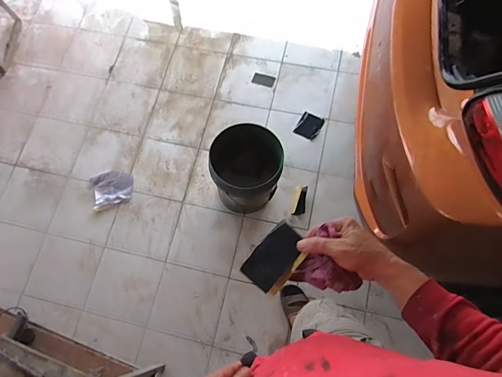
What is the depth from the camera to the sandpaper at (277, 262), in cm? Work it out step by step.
Edge pixels: (296, 231), (253, 284)
Actual size across the line of sight: about 11.1 cm
Size in pixels = sqrt((296 - 253)^2 + (284 - 231)^2) = 68 px
Focal length: about 340 px
Distance from the camera = focal length * actual size / size in pixels = 340 * 11.1 / 68 = 55.5 cm
